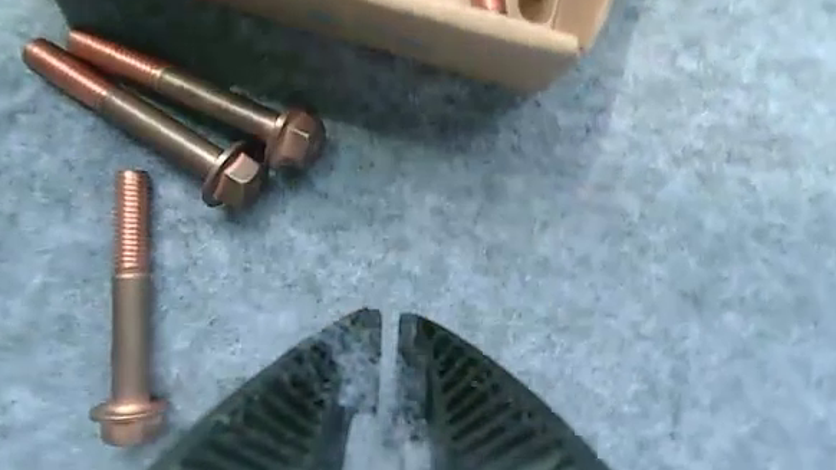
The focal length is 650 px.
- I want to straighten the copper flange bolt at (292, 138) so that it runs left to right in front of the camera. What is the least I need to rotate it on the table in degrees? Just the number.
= 20
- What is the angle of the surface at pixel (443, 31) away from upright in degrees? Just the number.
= 1
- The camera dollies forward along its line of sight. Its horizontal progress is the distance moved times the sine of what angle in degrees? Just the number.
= 3
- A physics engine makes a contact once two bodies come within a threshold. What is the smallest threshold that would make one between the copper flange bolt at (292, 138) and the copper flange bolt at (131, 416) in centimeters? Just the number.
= 2.0
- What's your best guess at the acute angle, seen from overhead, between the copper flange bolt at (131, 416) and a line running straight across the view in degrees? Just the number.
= 86
